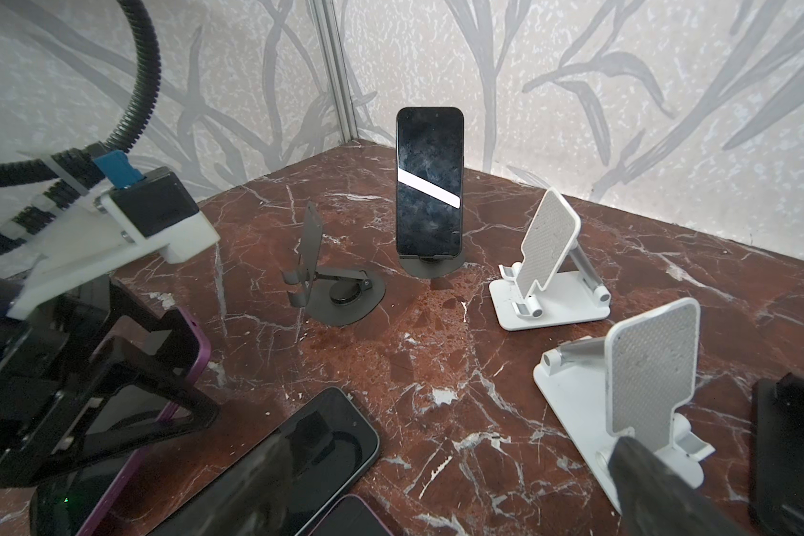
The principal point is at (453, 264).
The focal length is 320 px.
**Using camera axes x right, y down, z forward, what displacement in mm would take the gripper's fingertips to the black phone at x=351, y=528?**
(-58, 96, 98)

